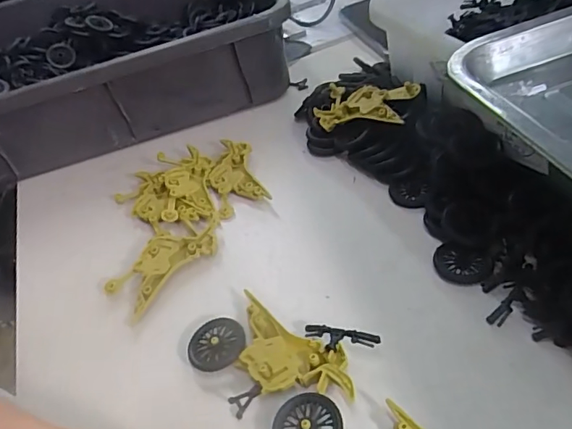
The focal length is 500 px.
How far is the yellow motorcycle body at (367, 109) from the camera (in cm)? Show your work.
Edge pixels: (313, 113), (421, 88)
Real size ~ 10.0 cm
Size in pixels = sqrt((421 - 313)**2 + (113 - 88)**2) = 111 px
Distance = focal length * real size / size in pixels = 500 * 10.0 / 111 = 45.0 cm
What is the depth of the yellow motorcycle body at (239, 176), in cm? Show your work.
Edge pixels: (244, 142), (221, 219)
Real size ~ 7.3 cm
Size in pixels = sqrt((244 - 221)**2 + (219 - 142)**2) = 80 px
Distance = focal length * real size / size in pixels = 500 * 7.3 / 80 = 45.6 cm
